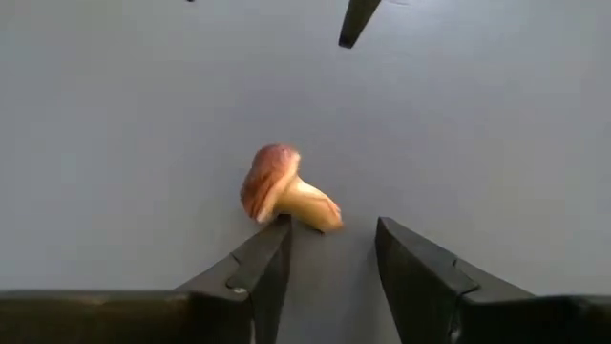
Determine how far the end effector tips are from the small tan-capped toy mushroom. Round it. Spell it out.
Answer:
Three centimetres.
